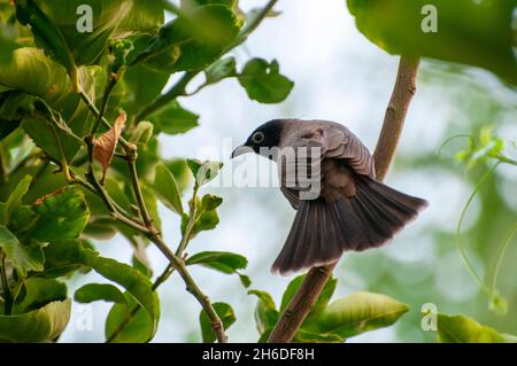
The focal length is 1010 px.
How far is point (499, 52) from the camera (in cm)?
30.0
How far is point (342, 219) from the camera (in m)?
0.776
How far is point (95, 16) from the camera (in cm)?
50.9
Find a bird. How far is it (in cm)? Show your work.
Pixel: (337, 194)
Opposite edges: (270, 121), (376, 247)
Apparent size = √((376 − 270)² + (247 − 121)²) = 165 px
Actual size ≈ 13.1 cm
Distance = focal length × actual size ÷ apparent size = 1010 × 13.1 ÷ 165 = 80.2 cm
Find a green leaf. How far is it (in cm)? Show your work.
Pixel: (106, 271)
Opposite edges: (52, 242), (155, 297)
Apparent size = √((155 − 52)² + (297 − 242)²) = 117 px
Actual size ≈ 6.9 cm
Distance = focal length × actual size ÷ apparent size = 1010 × 6.9 ÷ 117 = 59.6 cm
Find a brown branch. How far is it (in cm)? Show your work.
Pixel: (383, 166)
Opposite edges: (284, 341), (417, 59)
Apparent size = √((417 − 284)² + (341 − 59)²) = 312 px
Actual size ≈ 19.7 cm
Distance = focal length × actual size ÷ apparent size = 1010 × 19.7 ÷ 312 = 63.8 cm
